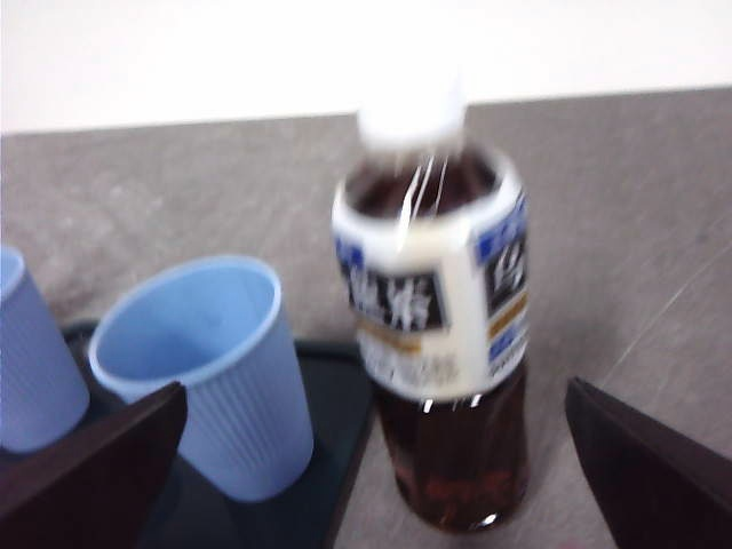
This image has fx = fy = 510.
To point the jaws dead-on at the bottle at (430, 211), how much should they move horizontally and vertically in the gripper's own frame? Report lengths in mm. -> 14 millimeters to the right and 37 millimeters up
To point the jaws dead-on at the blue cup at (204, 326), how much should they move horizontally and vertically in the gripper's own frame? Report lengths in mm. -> 86 millimeters to the left and 47 millimeters down
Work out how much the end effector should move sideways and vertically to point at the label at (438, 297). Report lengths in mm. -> 18 millimeters to the right and 10 millimeters up
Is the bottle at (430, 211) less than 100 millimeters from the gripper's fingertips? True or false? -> True
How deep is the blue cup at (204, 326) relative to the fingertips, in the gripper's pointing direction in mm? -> 128 millimeters
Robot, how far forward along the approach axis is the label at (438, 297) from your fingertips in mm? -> 35 millimeters
